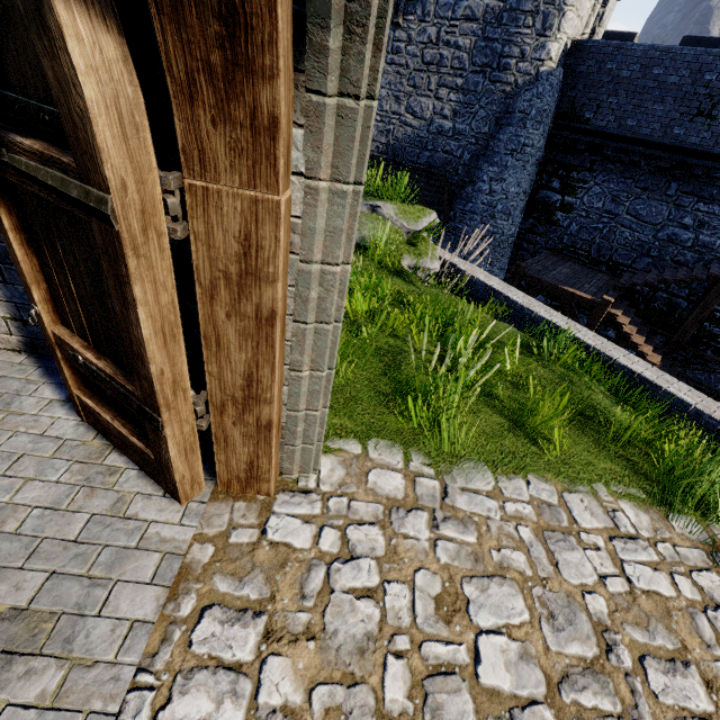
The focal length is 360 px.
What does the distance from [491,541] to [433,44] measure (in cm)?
1832

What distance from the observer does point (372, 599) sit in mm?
2334

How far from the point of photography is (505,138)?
14.2 metres

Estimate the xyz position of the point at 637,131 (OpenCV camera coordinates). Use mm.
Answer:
(10074, -8317, 13078)

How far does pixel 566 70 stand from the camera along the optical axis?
13.8 m

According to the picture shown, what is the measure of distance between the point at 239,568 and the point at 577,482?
10.1 ft

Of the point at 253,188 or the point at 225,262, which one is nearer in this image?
the point at 253,188

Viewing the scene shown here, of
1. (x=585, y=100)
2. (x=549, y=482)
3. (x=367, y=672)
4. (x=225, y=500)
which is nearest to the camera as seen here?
(x=367, y=672)

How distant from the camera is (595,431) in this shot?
13.5 ft

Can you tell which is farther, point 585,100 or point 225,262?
point 585,100

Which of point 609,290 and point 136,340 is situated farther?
point 609,290

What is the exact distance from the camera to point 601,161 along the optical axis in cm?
1434

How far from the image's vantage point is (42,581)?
2.10 metres

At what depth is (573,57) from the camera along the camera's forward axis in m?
13.5

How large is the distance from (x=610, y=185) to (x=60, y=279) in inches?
722

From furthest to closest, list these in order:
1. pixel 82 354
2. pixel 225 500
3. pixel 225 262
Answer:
pixel 225 500 → pixel 82 354 → pixel 225 262

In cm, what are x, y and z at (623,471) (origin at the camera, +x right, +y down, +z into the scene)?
(268, 114, 366)

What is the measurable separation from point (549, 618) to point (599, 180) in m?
17.4

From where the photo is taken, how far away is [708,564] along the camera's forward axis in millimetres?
2965

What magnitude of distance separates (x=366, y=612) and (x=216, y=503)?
1.29m

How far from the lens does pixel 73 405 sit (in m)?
2.93

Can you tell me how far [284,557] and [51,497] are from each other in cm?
166

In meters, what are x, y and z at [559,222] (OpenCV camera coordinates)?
(8.94, -6.17, 16.12)
